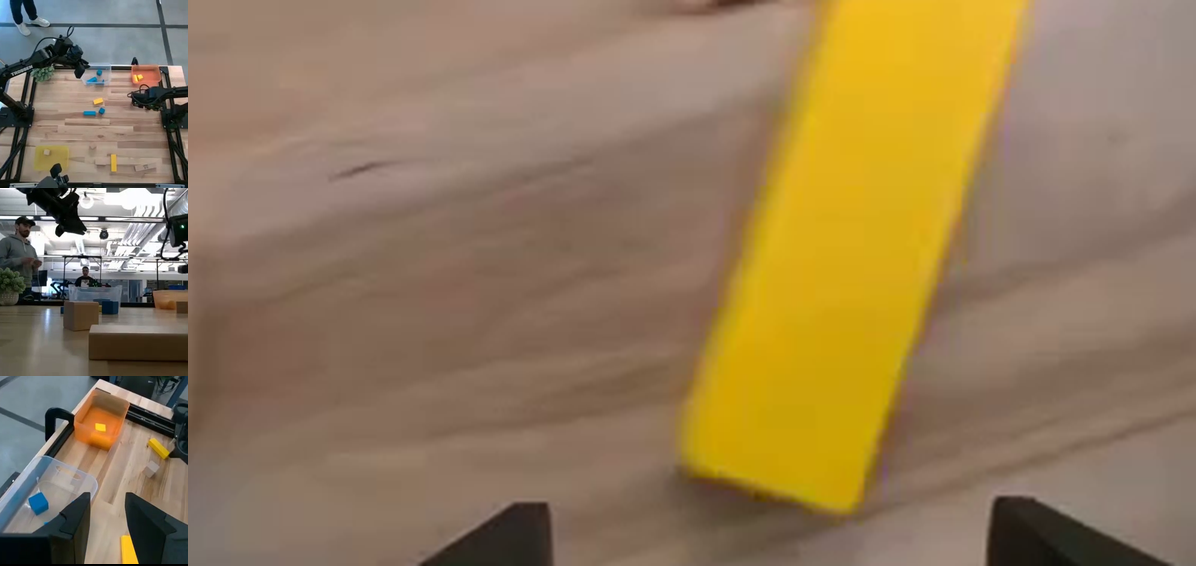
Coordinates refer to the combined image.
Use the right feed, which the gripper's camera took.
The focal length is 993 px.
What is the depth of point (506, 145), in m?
0.140
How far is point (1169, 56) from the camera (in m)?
0.146
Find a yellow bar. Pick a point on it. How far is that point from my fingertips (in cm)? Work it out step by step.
Where the fingertips would meet: pixel (784, 540), depth ≈ 10.9 cm
Yellow bar: pixel (859, 212), depth ≈ 13.1 cm
Ahead = object depth - fingertip depth = 13.1 - 10.9 = 2.2 cm
Right of the fingertips ≈ 1.2 cm
Down from the fingertips ≈ -4.0 cm
Total distance = √(ahead² + right² + down²) = √(2.2² + 1.2² + (-4.0)²) = 4.7 cm
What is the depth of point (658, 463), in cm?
14.8
